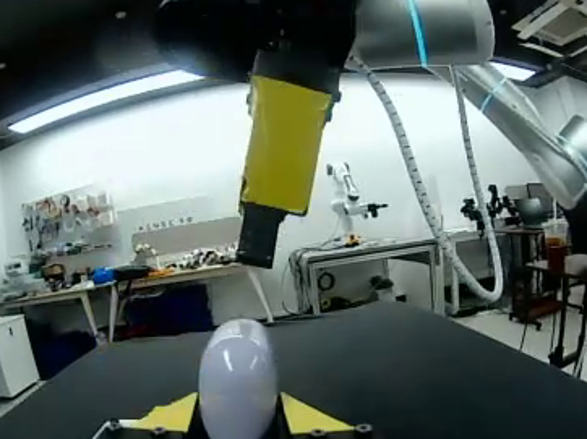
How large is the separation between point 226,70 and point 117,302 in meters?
2.80

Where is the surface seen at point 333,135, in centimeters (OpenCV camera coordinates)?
(39.4, -81.7, 323.7)

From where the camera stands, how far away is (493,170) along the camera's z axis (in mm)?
3369

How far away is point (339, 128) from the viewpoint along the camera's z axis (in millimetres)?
3249

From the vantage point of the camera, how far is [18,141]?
9.737 feet

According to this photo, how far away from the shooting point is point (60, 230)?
288.5 centimetres

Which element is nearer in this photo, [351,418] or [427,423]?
[427,423]

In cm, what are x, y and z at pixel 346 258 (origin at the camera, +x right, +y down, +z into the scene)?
(35.5, 25.4, 226.9)

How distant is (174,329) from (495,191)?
317.0 centimetres

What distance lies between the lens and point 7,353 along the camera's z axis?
5.737 feet

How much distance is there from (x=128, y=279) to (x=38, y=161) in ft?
6.55

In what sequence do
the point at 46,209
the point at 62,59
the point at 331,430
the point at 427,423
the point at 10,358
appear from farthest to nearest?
the point at 46,209, the point at 62,59, the point at 10,358, the point at 427,423, the point at 331,430

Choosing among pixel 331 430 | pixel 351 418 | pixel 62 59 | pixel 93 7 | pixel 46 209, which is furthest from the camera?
pixel 46 209

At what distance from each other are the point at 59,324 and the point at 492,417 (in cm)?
355.5

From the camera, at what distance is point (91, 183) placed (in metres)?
2.99

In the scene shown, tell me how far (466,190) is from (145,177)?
10.646ft

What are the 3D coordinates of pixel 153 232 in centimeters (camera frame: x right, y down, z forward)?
(-128.5, 9.9, 297.0)

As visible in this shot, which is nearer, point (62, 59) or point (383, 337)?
point (383, 337)

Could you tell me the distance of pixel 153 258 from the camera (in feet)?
9.45

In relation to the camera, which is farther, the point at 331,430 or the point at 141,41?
the point at 141,41

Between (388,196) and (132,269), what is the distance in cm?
236.9

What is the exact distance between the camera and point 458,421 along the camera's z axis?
0.24m

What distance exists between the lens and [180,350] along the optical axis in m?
0.55
